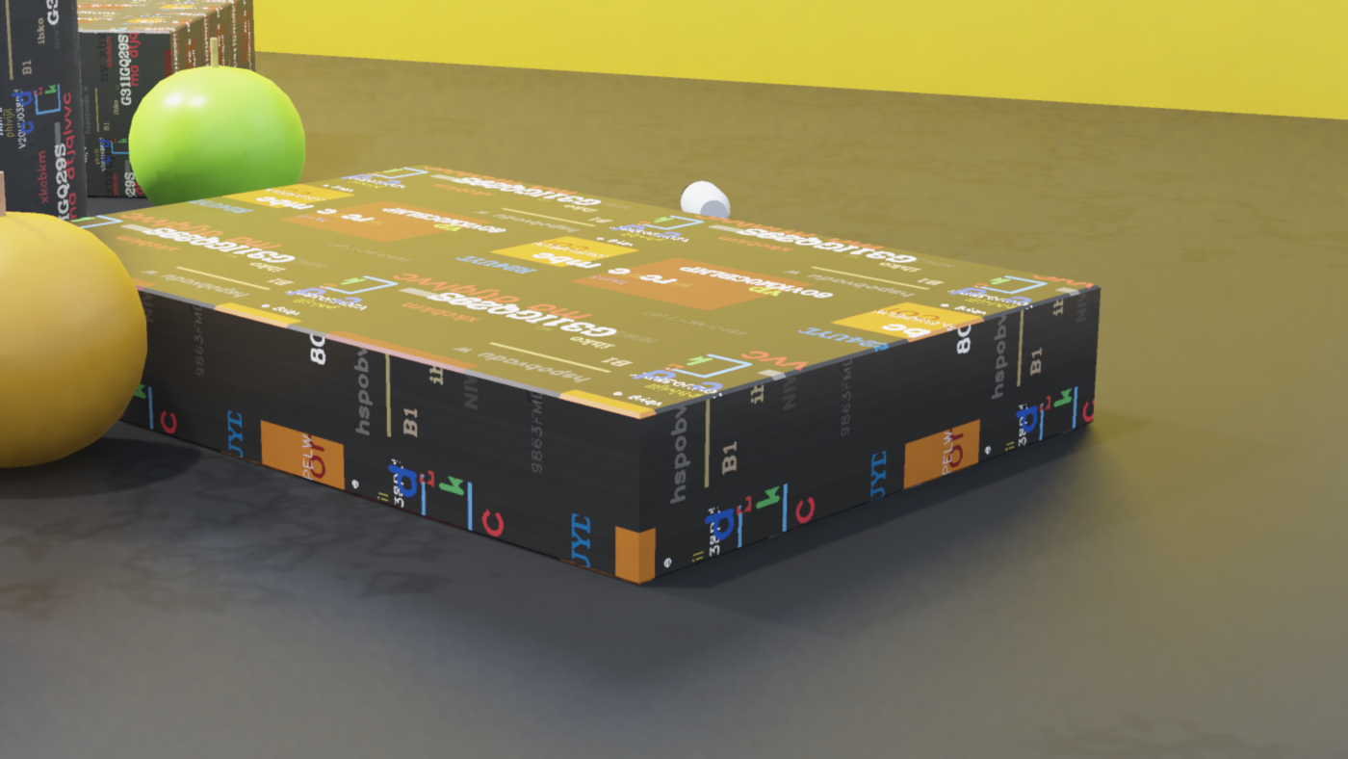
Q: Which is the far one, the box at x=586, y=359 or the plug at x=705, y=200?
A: The plug.
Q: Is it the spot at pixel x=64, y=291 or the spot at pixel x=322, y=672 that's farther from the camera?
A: The spot at pixel x=64, y=291.
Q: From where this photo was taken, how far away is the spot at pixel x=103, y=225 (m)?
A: Approximately 0.663 m.
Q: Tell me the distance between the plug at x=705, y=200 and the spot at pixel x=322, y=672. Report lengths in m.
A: Approximately 0.426 m.
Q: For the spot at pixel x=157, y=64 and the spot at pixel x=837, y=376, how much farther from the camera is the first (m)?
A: Approximately 0.361 m.
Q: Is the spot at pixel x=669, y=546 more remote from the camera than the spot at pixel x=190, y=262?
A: No.
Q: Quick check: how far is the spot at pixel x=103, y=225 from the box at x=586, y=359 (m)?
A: Approximately 0.200 m.
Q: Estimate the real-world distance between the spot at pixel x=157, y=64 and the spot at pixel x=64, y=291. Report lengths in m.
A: Approximately 0.364 m.
